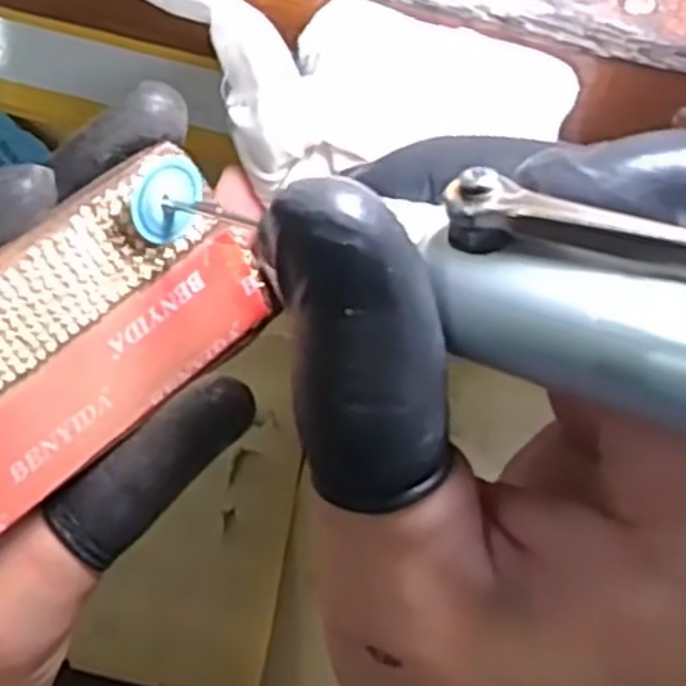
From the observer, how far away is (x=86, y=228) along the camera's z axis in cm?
17.4

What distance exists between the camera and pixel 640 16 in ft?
0.62

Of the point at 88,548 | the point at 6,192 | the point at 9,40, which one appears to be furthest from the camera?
the point at 9,40

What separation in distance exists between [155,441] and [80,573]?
0.03 m

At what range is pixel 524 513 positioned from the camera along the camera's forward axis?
5.57 inches

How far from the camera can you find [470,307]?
0.12 m

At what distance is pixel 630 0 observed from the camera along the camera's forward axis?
0.19 meters

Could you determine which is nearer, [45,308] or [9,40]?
[45,308]

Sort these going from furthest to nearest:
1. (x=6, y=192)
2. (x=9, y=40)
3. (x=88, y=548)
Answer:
(x=9, y=40), (x=88, y=548), (x=6, y=192)

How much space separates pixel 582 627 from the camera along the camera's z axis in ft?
0.43

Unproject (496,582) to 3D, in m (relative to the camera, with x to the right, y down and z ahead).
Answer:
(0.022, 0.035, 0.142)

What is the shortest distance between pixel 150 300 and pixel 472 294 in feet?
0.26

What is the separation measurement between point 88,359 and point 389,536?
0.07 m

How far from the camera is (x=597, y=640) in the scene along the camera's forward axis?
0.13 metres

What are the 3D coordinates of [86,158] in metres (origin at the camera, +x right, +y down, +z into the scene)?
(-0.054, -0.038, 0.180)

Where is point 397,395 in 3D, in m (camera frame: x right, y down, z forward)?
(0.007, 0.007, 0.126)

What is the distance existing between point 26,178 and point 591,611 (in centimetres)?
12.2

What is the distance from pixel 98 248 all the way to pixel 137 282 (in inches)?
0.41

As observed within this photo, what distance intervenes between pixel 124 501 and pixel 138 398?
0.075 ft

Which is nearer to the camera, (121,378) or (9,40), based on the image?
(121,378)

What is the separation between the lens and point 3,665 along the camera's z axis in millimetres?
185

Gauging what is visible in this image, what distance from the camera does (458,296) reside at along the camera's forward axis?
0.13m
